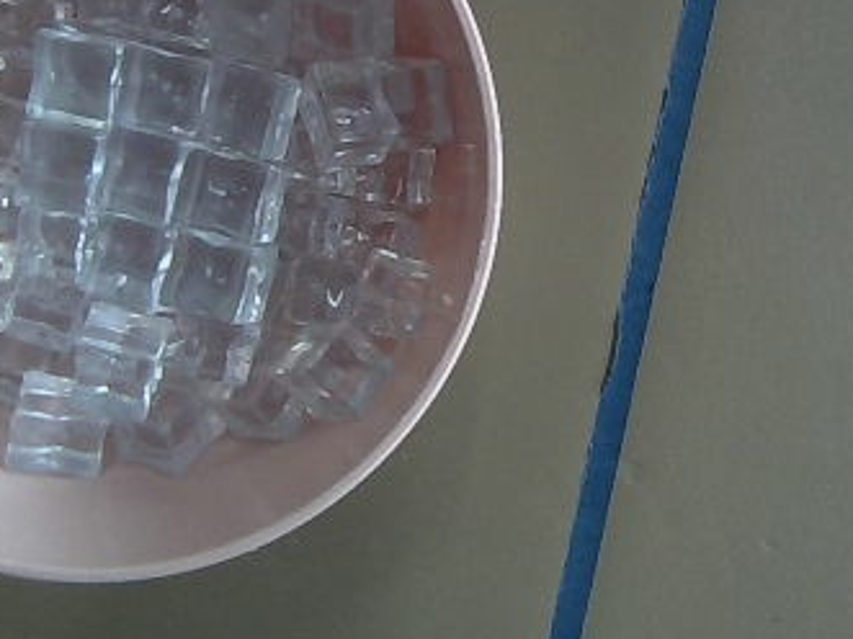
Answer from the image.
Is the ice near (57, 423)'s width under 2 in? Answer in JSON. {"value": true}
